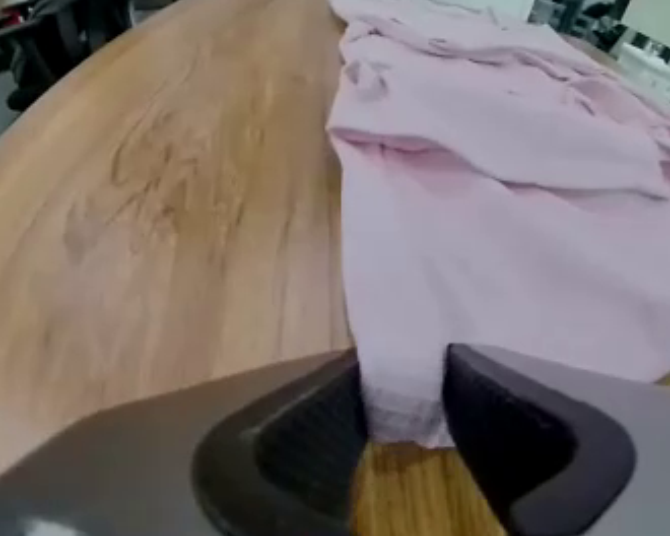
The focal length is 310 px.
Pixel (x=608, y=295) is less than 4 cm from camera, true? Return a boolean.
False
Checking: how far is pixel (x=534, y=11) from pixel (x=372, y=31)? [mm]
4513
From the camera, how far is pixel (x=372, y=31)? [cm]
27.5
